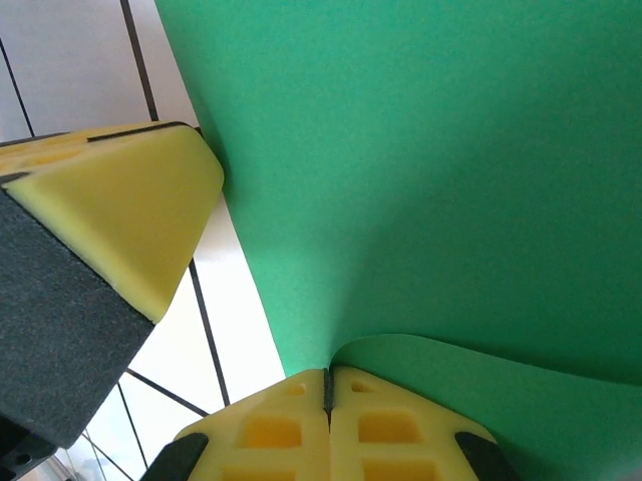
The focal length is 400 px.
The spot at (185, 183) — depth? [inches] Roughly 3 inches.
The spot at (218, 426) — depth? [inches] Roughly 3 inches.
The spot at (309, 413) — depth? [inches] Roughly 3 inches.
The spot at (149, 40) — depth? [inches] Roughly 4 inches.
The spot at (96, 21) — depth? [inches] Roughly 4 inches.
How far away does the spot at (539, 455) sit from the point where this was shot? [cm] I'd estimate 6 centimetres.
